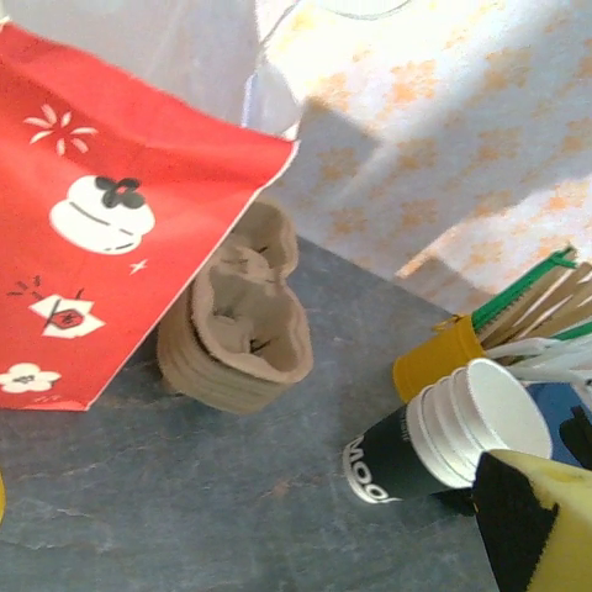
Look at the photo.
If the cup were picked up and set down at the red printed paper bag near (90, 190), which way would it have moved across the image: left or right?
left

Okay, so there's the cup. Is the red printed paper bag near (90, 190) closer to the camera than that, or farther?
closer

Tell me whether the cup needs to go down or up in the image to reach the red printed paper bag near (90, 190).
up

